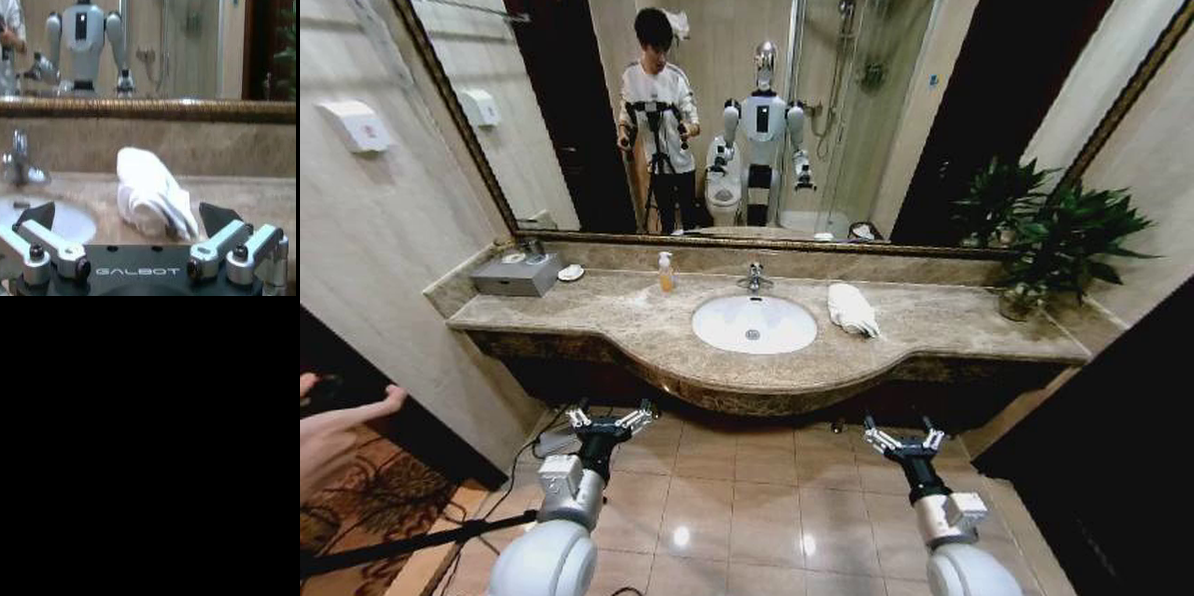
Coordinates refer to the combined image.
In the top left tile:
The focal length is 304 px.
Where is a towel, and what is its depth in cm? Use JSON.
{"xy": [153, 193], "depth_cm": 58.3}
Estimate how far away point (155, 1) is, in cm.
318.5
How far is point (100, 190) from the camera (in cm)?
81.9
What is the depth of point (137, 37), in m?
3.211
